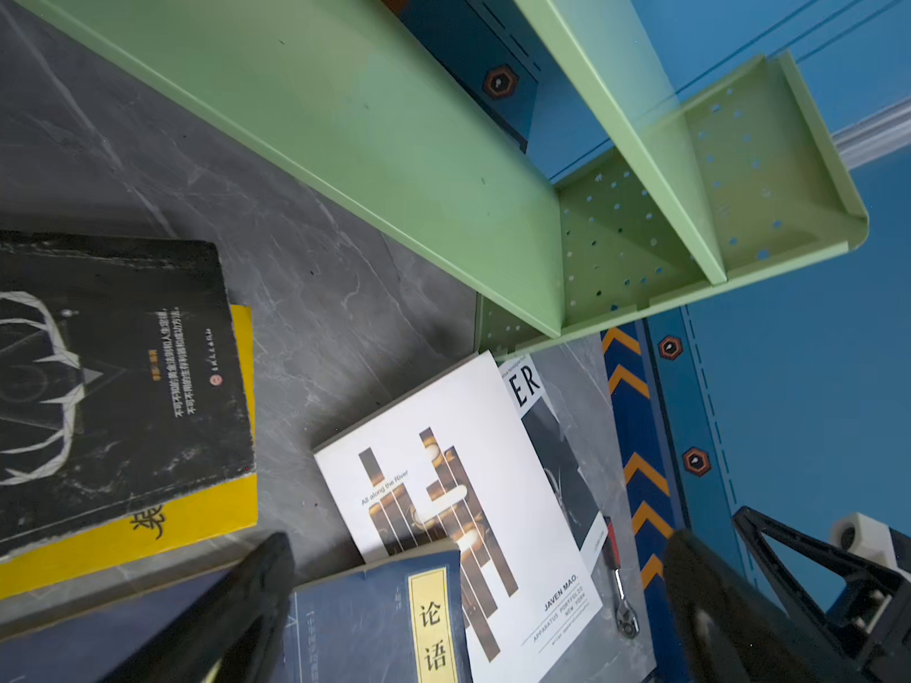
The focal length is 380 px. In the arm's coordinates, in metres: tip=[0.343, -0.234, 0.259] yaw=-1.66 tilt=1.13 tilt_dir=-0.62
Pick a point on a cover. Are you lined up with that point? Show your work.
Cover: at (98, 411)
Going straight down, the gripper lands at: (202, 539)
Offset right in the image ~ -0.067 m
Offset up in the image ~ 0.059 m
Image right, in the arm's axes = (cos(yaw), sin(yaw)) = (cos(-1.66), sin(-1.66)) = (-0.089, -0.996)
Image up, in the arm's axes = (-sin(yaw), cos(yaw)) = (0.996, -0.089)
Move = offset right * image right + offset up * image up = -0.067 * (-0.089, -0.996) + 0.059 * (0.996, -0.089) = (0.065, 0.061) m
New position = tip + move = (0.343, -0.234) + (0.065, 0.061) = (0.408, -0.173) m
Distance to move = sqrt(0.065**2 + 0.061**2) = 0.089 m
Lined up (within 0.02 m)? 0.089 >= 0.02, so no
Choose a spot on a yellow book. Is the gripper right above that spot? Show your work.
Yellow book: at (216, 510)
Going straight down, the gripper lands at: (202, 539)
Offset right in the image ~ 0.004 m
Offset up in the image ~ 0.015 m
Image right, in the arm's axes = (cos(yaw), sin(yaw)) = (cos(-1.66), sin(-1.66)) = (-0.089, -0.996)
Image up, in the arm's axes = (-sin(yaw), cos(yaw)) = (0.996, -0.089)
Move = offset right * image right + offset up * image up = 0.004 * (-0.089, -0.996) + 0.015 * (0.996, -0.089) = (0.015, -0.005) m
New position = tip + move = (0.343, -0.234) + (0.015, -0.005) = (0.358, -0.239) m
Distance to move = sqrt(0.015**2 + (-0.005)**2) = 0.016 m
Lined up (within 0.02 m)? 0.016 < 0.02, so yes
